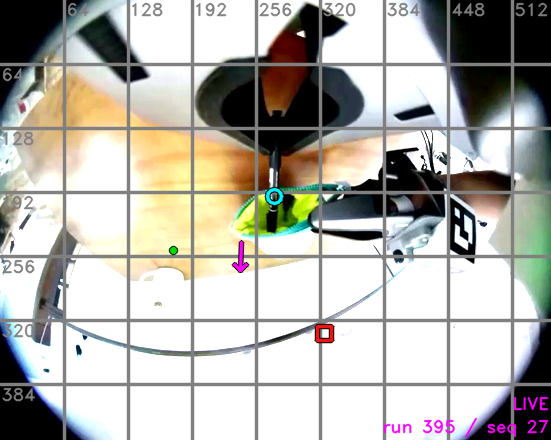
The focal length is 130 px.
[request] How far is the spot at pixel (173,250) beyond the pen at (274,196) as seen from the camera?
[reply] 13.9 centimeters
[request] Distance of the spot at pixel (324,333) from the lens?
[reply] 315.7 centimeters
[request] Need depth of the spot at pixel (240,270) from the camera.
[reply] 44.8 centimeters
